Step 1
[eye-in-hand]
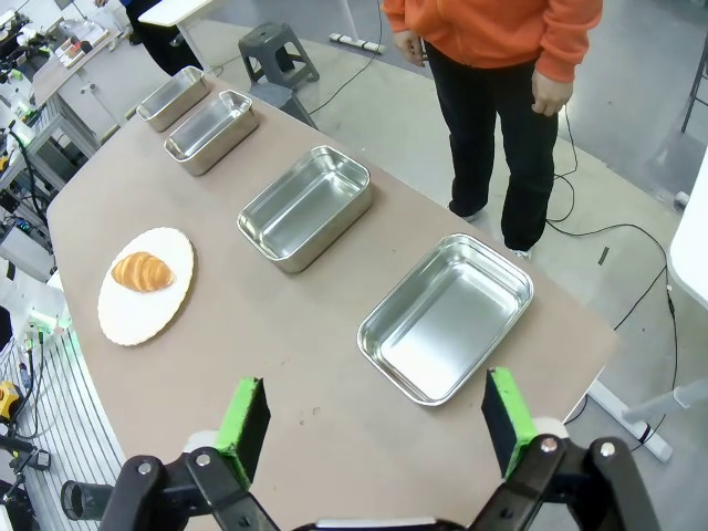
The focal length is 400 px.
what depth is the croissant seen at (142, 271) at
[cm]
59.3
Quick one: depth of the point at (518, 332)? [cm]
44.0
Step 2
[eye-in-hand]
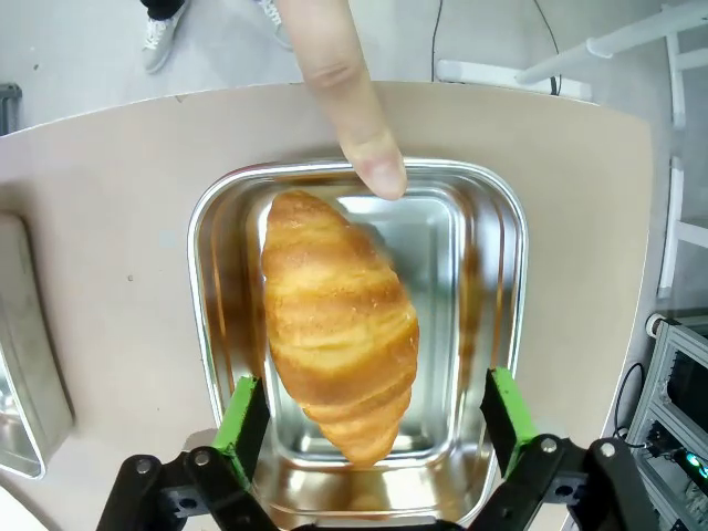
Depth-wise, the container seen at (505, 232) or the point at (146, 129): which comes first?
container seen at (505, 232)
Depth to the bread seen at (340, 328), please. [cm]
13.7
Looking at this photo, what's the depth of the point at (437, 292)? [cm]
20.4
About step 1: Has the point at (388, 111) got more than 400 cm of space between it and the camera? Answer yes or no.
No.
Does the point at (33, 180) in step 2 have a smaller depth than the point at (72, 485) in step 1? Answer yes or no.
Yes.
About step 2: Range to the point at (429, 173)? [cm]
14.7
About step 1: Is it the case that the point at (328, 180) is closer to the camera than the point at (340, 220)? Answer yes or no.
No.
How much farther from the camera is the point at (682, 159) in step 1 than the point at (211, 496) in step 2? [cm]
130.5
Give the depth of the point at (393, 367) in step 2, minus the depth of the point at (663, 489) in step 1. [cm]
-73.5
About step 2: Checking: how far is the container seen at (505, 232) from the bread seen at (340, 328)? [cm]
7.4
